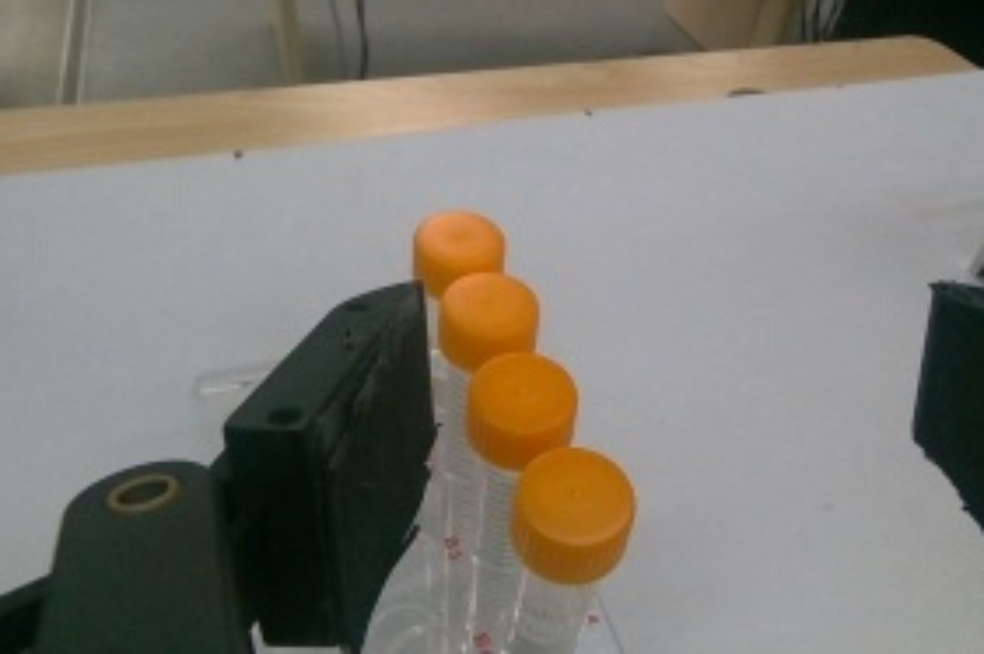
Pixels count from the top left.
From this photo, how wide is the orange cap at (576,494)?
0.8 in
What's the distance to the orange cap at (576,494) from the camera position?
4.9 in
